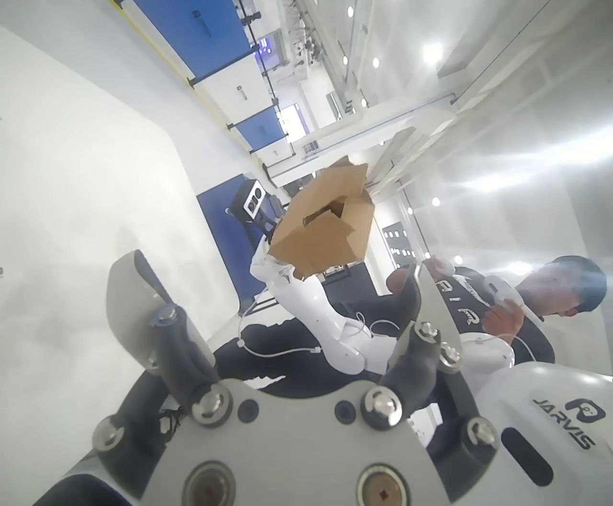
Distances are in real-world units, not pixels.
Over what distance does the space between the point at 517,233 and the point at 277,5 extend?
7.104 meters

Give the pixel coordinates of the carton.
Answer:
(325,231)

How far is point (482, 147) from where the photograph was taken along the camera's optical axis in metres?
4.942

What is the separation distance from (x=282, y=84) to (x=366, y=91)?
7.510 ft

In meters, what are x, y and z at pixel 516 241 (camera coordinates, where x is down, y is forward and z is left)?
(-0.240, 4.634, -4.664)

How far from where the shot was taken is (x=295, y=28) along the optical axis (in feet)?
16.967

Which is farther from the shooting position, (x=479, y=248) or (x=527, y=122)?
(x=479, y=248)

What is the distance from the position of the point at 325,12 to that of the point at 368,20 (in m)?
1.401

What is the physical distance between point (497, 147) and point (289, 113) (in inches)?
197.32

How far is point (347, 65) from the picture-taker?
5.365 m

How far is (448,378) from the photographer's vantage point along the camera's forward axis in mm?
77

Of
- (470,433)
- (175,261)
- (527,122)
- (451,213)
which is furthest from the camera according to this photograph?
(451,213)

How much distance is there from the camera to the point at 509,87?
398.9cm

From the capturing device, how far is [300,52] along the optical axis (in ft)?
18.744

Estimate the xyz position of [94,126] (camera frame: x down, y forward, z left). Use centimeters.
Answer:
(-24.1, 40.7, 38.7)

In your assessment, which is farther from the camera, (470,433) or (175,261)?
(175,261)

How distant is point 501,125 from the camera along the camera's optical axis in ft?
14.513

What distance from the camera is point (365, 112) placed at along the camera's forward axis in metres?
5.606
